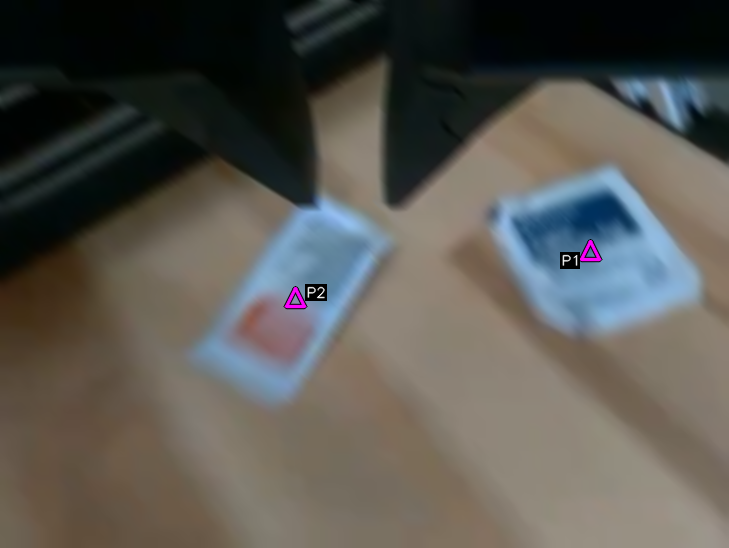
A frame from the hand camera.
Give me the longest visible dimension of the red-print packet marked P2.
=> 71 mm
